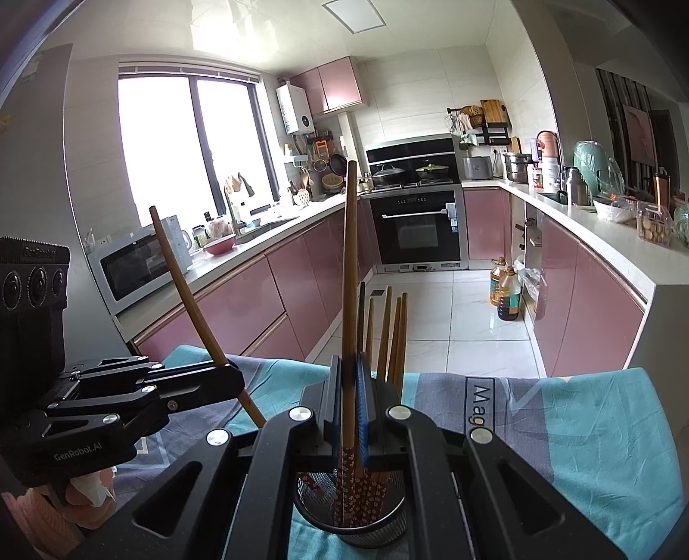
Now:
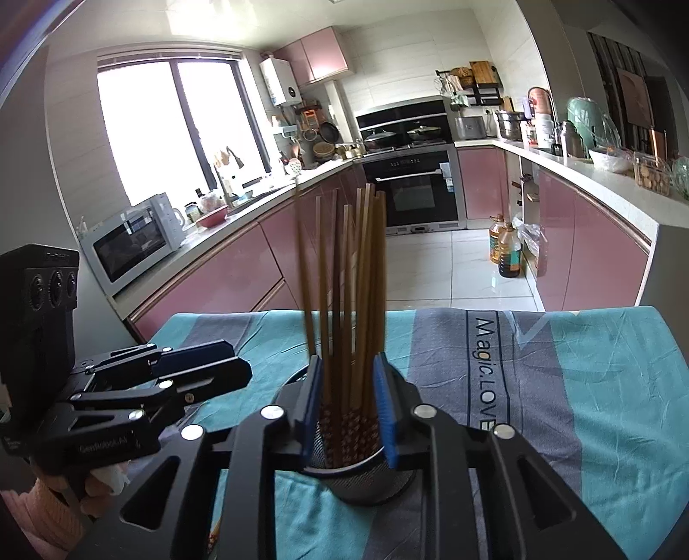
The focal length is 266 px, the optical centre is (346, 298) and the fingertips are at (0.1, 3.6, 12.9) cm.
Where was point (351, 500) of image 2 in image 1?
[355, 544]
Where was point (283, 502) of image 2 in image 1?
[293, 542]
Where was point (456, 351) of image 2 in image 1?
[454, 416]
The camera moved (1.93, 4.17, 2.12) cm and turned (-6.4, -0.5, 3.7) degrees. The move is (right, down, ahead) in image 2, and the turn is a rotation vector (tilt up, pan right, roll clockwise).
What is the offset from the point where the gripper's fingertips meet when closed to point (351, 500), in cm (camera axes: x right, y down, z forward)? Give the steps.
In image 1: (355, 544)
Lens distortion: too large to triangulate
Depth by eye: about 15.9 cm
Right of the camera: about 0.4 cm
Down from the camera: about 15.4 cm
From the fingertips = (right, down, depth) - fingertips = (0.4, 15.4, 15.9) - (0.1, 3.6, 12.9) = (0.3, 11.8, 3.0) cm
Would the fingertips close on that exact spot? no
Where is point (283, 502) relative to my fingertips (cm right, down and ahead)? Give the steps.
In image 1: (293, 542)
Lens distortion: too large to triangulate
Depth by eye: about 17.4 cm
Right of the camera: about -5.4 cm
Down from the camera: about 17.6 cm
From the fingertips = (right, down, depth) - fingertips = (-5.4, 17.6, 17.4) - (0.1, 3.6, 12.9) = (-5.5, 14.0, 4.5) cm
Would the fingertips close on that exact spot? no
